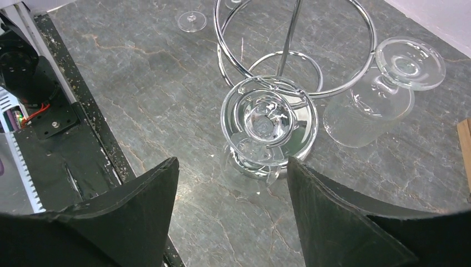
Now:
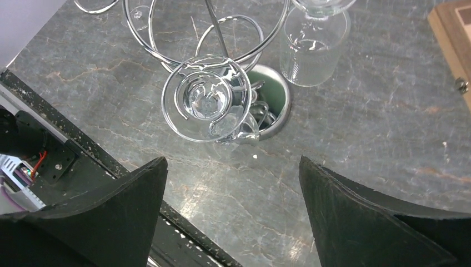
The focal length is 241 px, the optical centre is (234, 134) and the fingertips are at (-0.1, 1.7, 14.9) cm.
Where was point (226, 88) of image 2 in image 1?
[290, 117]
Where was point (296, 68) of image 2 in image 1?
[342, 122]
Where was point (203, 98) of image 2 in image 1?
[261, 117]
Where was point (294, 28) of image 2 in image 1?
[365, 84]
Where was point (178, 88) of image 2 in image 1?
[243, 97]
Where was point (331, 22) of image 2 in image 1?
[397, 96]
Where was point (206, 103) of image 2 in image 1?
[263, 123]
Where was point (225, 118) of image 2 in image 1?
[279, 146]
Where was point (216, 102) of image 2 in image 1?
[273, 126]
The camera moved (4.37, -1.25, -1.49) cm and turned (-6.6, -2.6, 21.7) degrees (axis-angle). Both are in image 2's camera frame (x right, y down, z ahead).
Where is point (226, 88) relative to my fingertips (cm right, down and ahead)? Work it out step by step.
Same point in image 1: (290, 117)
Lens distortion: small
Corrected for the turn = (290, 117) rotated by (6.6, 2.6, -21.7) degrees = (287, 67)
Shift in x = 287 - 226 = 61 px
Pixels from centre = 287 - 234 = 53 px
Depth = (focal length * move right - pixels from centre * move ahead) / shift = (241 * 4.37 - 53 * (-1.49)) / 61 = (1053.17 - (-78.97)) / 61 = 1132.14 / 61 = 18.6 cm
Right of the camera = (x - centre x) * depth / focal length = (226 - 234) * 18.6 / 241 = -0.6 cm
Down from the camera = (y - centre y) * depth / focal length = (88 - 134) * 18.6 / 241 = -3.6 cm
Offset = (right, down, depth) - fingertips = (-0.6, -3.6, 18.6) - (-0.1, 1.7, 14.9) = (-0.5, -5.3, 3.7) cm
Is that point where the fingertips would close? no
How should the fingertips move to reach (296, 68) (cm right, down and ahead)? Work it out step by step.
Same point in image 1: (342, 122)
Lens distortion: small
Corrected for the turn = (342, 122) rotated by (6.6, 2.6, -21.7) degrees = (340, 51)
Shift in x = 340 - 296 = 44 px
Pixels from centre = 340 - 234 = 106 px
Depth = (focal length * move right - pixels from centre * move ahead) / shift = (241 * 4.37 - 106 * (-1.49)) / 44 = (1053.17 - (-157.94)) / 44 = 1211.11 / 44 = 27.5 cm
Right of the camera = (x - centre x) * depth / focal length = (296 - 234) * 27.5 / 241 = 7.1 cm
Down from the camera = (y - centre y) * depth / focal length = (68 - 134) * 27.5 / 241 = -7.5 cm
Offset = (right, down, depth) - fingertips = (7.1, -7.5, 27.5) - (-0.1, 1.7, 14.9) = (7.2, -9.2, 12.6) cm
Is that point where the fingertips would close? no
